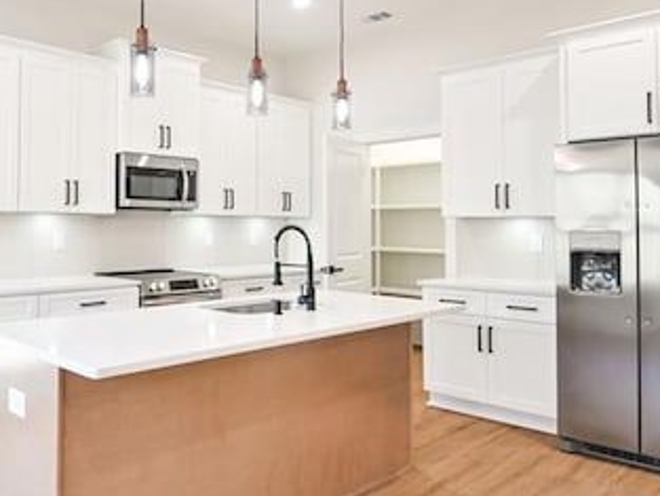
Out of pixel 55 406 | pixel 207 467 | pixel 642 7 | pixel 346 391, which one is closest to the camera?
pixel 55 406

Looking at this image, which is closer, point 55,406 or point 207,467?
point 55,406

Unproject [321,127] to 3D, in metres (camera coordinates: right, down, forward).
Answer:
(-0.12, -1.24, 6.42)

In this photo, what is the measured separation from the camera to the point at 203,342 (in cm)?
224

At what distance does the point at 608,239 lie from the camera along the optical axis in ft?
13.5

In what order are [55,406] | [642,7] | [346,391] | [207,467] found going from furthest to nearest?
[642,7]
[346,391]
[207,467]
[55,406]

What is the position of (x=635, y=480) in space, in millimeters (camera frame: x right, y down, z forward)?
(1600, 1246, 3913)

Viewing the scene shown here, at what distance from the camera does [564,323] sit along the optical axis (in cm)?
429

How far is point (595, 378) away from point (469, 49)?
108 inches

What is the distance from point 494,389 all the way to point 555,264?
37.7 inches

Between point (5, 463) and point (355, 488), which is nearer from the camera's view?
point (5, 463)

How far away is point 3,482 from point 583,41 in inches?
160

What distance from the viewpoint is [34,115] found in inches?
157

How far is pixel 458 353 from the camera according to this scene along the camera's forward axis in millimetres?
4896

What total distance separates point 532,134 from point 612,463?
2.16 m

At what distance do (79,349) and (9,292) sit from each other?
6.63ft

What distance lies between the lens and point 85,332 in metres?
2.30

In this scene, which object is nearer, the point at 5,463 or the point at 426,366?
the point at 5,463

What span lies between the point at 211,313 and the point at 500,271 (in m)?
2.95

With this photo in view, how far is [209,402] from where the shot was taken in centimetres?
252

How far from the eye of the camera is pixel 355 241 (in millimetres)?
6668

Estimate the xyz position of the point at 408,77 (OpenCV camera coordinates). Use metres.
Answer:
(0.66, -1.55, 5.79)

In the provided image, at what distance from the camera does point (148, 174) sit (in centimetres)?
472
